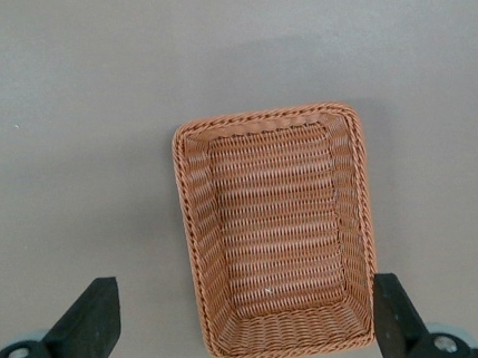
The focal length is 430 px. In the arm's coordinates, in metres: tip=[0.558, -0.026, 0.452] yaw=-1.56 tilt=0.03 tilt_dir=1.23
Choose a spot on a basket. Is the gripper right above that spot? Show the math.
Basket: pixel (271, 182)
Going straight down, the gripper lands at: (274, 135)
Offset right in the image ≈ -0.006 m
Offset up in the image ≈ -0.066 m
Image right, in the arm's axes = (cos(yaw), sin(yaw)) = (cos(-1.56), sin(-1.56)) = (0.011, -1.000)
Image up, in the arm's axes = (-sin(yaw), cos(yaw)) = (1.000, 0.011)
Move = offset right × image right + offset up × image up = -0.006 × (0.011, -1.000) + (-0.066) × (1.000, 0.011) = (-0.066, 0.005) m
New position = tip + move = (0.558, -0.026) + (-0.066, 0.005) = (0.492, -0.021) m
Length of the move = √((-0.066)² + 0.005²) = 0.066 m
Lined up (within 0.02 m)? 0.066 ≥ 0.02, so no
